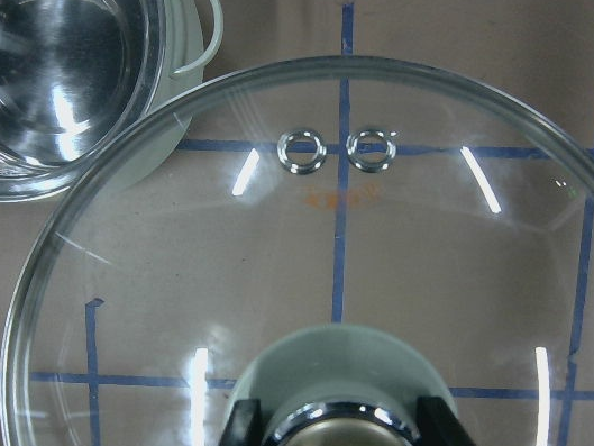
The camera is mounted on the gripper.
Need the closer of point column 44, row 147 and point column 496, row 92 to the camera.
Answer: point column 496, row 92
Give me the direct distance from point column 557, row 71 to point column 44, row 147. (Unit: centimetres) Digits only.
Answer: 46.0
Give an estimate of the distance between point column 218, row 181 and point column 496, row 92. (Unit: centimetres) Digits only.
Answer: 33.4
